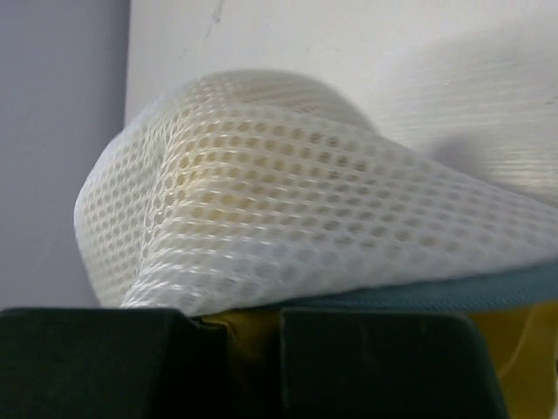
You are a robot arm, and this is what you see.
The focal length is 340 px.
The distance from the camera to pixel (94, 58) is 541 mm.
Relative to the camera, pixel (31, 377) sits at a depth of 31 mm.
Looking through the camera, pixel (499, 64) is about 172 mm away.
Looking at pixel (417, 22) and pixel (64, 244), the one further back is pixel (64, 244).
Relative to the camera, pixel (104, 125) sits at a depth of 553 mm.
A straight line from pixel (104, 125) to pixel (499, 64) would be 558 mm long.
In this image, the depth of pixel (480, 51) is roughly 178 mm.
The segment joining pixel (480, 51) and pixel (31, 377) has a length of 216 mm.
